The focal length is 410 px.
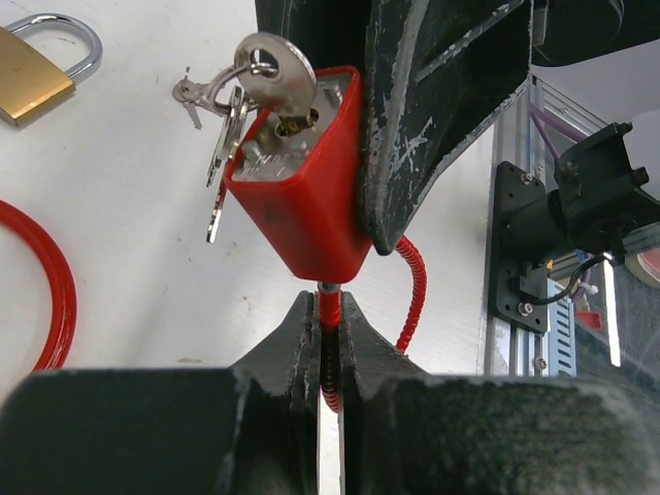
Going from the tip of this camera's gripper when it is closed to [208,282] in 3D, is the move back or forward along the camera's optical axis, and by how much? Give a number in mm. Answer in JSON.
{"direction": "forward", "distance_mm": 139}

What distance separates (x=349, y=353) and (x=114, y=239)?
24.0cm

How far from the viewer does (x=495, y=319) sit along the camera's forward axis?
1.282 feet

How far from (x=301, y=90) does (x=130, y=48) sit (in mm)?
336

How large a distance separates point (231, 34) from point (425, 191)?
1.199 feet

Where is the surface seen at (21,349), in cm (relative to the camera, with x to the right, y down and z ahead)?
(-17.8, 5.6, 23.0)

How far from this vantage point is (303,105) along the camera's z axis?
0.234ft

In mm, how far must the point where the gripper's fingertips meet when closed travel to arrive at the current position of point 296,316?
36

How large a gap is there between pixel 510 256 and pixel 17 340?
0.416 metres

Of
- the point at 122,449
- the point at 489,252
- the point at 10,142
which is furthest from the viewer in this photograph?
the point at 489,252

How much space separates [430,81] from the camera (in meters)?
0.089

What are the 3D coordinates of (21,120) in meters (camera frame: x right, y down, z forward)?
(-0.206, -0.088, 0.266)

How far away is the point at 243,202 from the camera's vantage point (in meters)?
0.072

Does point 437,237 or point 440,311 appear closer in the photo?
point 440,311

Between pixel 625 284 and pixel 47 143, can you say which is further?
pixel 625 284

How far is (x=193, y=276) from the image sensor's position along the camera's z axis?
28.5 cm

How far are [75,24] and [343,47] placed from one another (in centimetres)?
31.2

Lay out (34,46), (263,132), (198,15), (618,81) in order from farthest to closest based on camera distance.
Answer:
(618,81) > (198,15) > (34,46) > (263,132)

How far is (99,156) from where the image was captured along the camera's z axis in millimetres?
288

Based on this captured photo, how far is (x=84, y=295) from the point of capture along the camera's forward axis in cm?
25.3

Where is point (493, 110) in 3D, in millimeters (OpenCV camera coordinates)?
(44, -38, 108)

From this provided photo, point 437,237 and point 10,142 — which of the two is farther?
point 437,237

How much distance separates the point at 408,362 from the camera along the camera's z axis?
0.083 metres

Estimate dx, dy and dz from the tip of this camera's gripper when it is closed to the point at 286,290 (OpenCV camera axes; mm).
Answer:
(-34, 12, 161)

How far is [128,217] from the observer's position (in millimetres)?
282

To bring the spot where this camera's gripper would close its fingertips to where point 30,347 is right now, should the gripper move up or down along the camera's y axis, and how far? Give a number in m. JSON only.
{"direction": "down", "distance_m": 0.037}

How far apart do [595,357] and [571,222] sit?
0.181 meters
